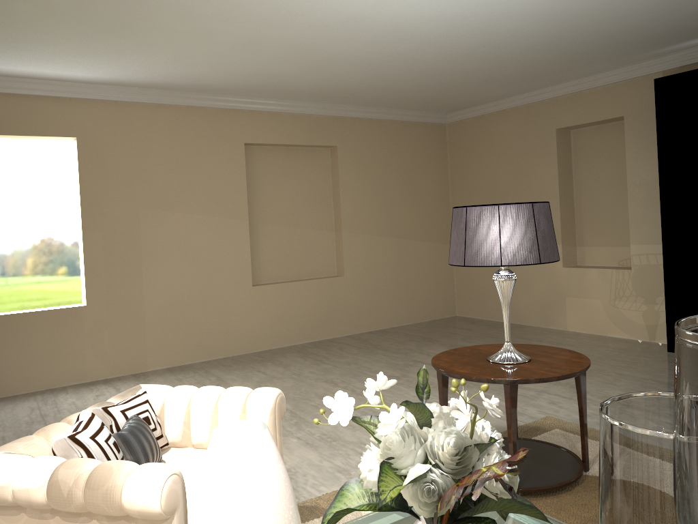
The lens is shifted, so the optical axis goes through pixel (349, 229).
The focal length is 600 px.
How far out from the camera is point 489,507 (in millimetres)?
1278

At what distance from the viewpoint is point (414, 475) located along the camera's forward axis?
1202mm

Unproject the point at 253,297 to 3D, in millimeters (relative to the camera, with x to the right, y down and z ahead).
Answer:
(-885, 628, 5619)

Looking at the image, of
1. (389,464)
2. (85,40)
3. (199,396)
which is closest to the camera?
(389,464)

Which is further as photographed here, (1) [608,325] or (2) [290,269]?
(2) [290,269]

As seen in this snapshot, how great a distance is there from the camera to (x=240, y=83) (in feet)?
16.7

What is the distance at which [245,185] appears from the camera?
18.4 ft

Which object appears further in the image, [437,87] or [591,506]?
[437,87]

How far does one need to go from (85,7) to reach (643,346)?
4737 millimetres

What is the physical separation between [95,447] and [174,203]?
3.65 m

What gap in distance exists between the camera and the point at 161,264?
5.14 metres

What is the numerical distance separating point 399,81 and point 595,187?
2146 mm

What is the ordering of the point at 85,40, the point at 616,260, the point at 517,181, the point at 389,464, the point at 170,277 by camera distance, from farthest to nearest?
1. the point at 517,181
2. the point at 616,260
3. the point at 170,277
4. the point at 85,40
5. the point at 389,464

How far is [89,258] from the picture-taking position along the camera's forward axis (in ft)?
15.8

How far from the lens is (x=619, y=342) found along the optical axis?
17.0 ft

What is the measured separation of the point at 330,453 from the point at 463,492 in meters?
1.84

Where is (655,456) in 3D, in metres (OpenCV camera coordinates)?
(0.45, 0.33, 0.88)

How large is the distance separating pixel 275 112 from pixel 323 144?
1.97ft

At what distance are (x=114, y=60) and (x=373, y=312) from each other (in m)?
3.54

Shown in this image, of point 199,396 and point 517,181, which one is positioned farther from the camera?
point 517,181

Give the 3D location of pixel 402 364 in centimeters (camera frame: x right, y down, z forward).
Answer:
(43, 107, 482)

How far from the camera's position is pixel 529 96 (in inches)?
236

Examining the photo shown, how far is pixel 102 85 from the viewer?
16.0ft
